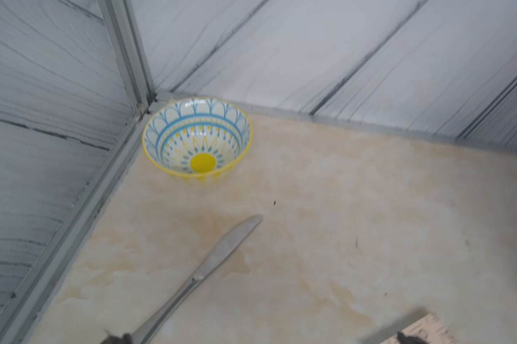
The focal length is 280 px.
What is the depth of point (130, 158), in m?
0.362
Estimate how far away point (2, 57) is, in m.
0.268
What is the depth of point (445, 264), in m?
0.289
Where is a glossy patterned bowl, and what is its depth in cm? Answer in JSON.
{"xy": [197, 139], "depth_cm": 37.0}
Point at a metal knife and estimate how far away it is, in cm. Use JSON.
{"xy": [219, 250], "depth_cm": 28.8}
